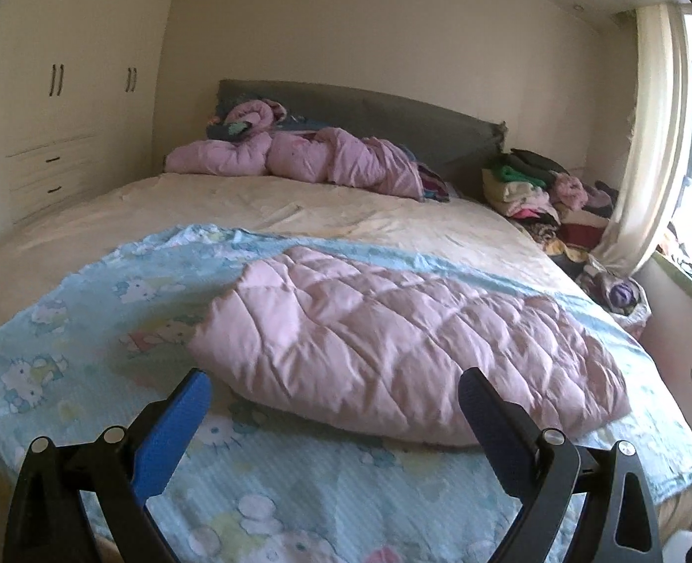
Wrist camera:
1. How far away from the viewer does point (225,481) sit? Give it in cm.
About 21.2 cm from the camera.
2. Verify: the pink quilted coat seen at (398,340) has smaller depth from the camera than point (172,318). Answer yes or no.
yes
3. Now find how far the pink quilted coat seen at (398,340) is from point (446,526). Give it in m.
Somewhere around 0.193 m.
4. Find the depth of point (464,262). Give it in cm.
82.7 cm, roughly.
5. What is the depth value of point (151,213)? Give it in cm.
79.5 cm, roughly.
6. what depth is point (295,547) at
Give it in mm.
The camera is 175 mm from point (295,547).
